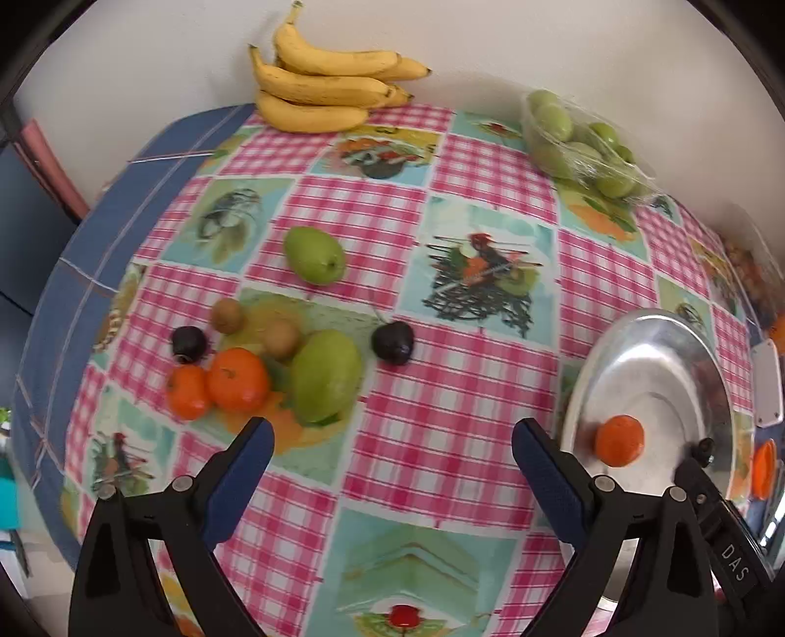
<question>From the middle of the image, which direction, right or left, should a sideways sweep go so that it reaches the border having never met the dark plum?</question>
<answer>Right.</answer>
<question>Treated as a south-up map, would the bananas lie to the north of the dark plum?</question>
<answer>No.</answer>
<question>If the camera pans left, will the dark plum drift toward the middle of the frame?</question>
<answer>Yes.</answer>
